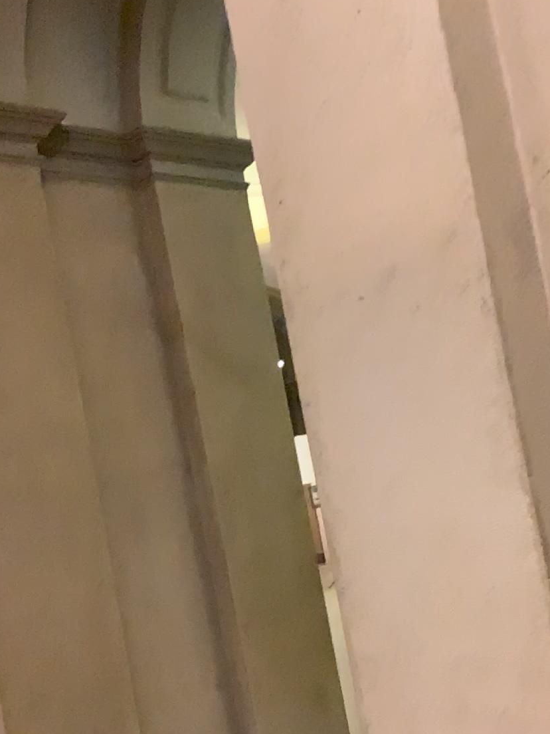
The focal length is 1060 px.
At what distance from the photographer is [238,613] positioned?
14.8ft

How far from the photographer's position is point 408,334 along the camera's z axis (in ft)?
6.68

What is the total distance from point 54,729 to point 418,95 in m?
2.75

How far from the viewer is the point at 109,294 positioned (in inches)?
178

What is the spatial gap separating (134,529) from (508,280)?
266 centimetres

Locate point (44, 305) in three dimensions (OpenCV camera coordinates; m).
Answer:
(-0.89, -0.24, 4.20)

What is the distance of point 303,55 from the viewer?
2213 millimetres

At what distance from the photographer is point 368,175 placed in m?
2.10

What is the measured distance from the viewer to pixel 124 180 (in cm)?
469

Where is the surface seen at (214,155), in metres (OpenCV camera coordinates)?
(-0.27, -0.96, 4.94)

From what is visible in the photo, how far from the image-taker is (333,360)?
86.2 inches

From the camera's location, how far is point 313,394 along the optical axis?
2.22 m

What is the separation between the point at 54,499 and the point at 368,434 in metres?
2.17

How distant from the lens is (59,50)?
4.45 m

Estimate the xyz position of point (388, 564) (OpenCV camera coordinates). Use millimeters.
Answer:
(227, 395, 2103)

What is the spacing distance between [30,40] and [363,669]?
3.08 metres
